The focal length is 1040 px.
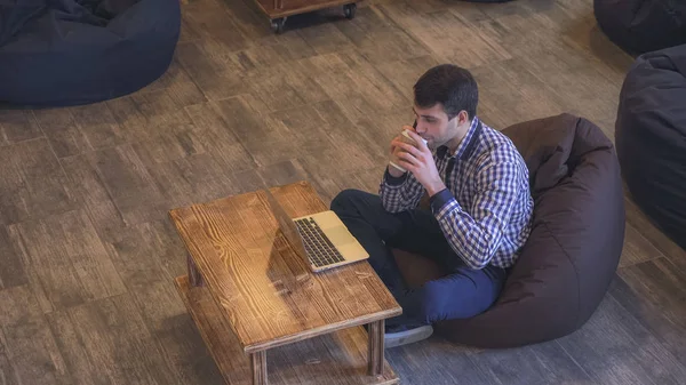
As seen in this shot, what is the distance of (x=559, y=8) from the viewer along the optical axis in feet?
17.1

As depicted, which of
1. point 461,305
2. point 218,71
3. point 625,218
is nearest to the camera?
point 461,305

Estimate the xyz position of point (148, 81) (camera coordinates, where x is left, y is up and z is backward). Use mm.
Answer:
(827, 471, -4406)

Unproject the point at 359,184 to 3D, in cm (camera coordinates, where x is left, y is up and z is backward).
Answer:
(-6, 3, -384)

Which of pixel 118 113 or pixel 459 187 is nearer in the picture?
pixel 459 187

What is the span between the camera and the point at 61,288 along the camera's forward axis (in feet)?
10.8

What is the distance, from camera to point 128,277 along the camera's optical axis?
132 inches

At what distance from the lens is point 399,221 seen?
10.6 feet

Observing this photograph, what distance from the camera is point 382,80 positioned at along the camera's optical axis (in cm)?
452

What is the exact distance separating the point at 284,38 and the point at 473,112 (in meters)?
2.09

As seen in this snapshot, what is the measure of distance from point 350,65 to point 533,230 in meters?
1.72

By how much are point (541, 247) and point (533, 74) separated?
172 cm

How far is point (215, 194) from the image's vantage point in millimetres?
3758

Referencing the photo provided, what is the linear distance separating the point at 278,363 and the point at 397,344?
0.37 metres

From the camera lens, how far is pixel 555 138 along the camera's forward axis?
341 centimetres

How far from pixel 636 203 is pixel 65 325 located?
204 cm

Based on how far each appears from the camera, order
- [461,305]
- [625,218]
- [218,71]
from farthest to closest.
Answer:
1. [218,71]
2. [625,218]
3. [461,305]

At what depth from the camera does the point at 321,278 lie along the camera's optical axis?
275 centimetres

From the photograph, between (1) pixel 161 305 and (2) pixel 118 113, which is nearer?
(1) pixel 161 305

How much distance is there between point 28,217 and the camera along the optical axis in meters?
3.59

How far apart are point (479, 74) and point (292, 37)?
90 centimetres

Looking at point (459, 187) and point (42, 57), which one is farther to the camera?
point (42, 57)

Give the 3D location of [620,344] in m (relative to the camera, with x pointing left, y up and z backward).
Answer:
(-0.84, -0.46, -3.14)
